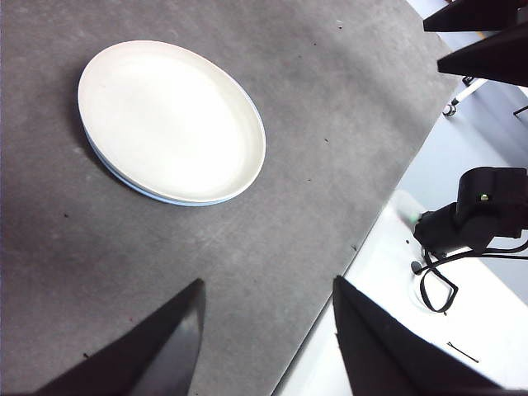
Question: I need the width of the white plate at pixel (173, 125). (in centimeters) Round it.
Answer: For the white plate at pixel (173, 125), the width is 20cm.

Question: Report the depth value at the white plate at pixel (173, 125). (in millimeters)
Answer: The camera is separated from the white plate at pixel (173, 125) by 424mm.

